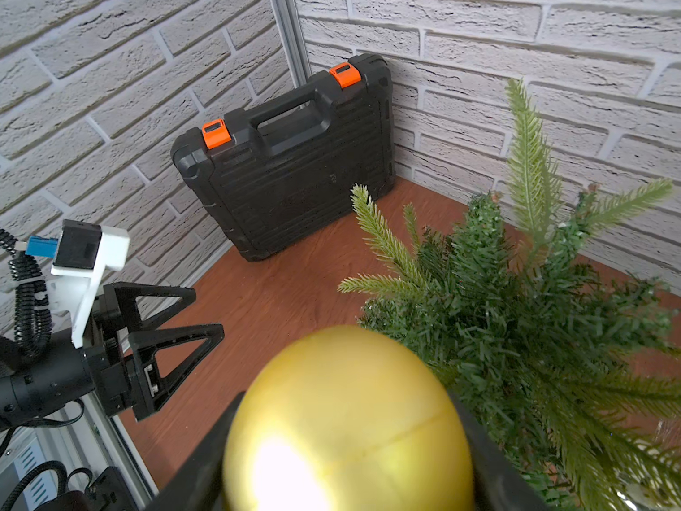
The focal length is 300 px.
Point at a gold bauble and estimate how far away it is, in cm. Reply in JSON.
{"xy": [348, 435], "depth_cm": 6.5}
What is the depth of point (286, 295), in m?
0.592
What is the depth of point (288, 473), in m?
0.062
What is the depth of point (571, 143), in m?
0.459
